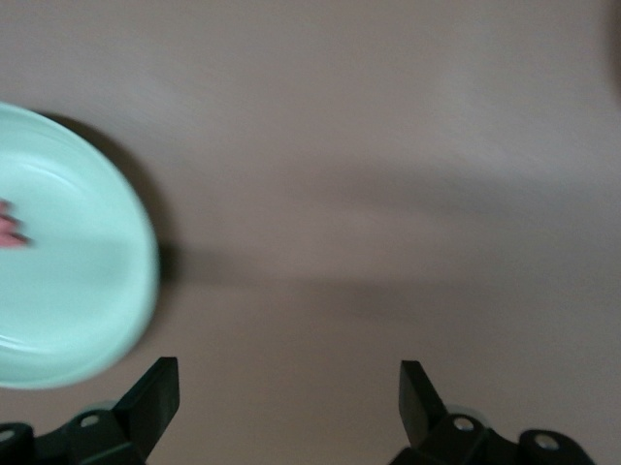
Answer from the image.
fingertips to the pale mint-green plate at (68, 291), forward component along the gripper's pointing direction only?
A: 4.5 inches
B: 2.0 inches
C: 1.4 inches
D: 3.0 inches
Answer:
A
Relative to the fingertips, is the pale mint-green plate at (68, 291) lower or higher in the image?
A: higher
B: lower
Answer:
A
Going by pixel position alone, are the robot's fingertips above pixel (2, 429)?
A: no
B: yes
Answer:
B
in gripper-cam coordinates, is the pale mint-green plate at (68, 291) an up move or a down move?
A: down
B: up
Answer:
B
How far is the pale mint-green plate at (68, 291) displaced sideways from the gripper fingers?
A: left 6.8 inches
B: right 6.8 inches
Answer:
A
